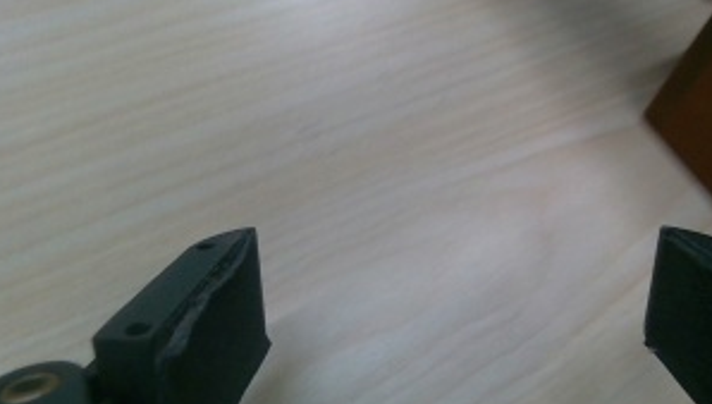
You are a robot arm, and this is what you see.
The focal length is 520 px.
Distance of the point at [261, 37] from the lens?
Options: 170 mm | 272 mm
170 mm
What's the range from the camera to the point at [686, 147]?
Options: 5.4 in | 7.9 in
5.4 in
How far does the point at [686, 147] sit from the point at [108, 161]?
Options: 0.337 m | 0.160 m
0.160 m
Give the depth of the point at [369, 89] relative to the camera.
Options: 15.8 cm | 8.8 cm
15.8 cm
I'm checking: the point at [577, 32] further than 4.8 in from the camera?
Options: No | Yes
Yes
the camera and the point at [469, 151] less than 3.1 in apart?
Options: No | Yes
No
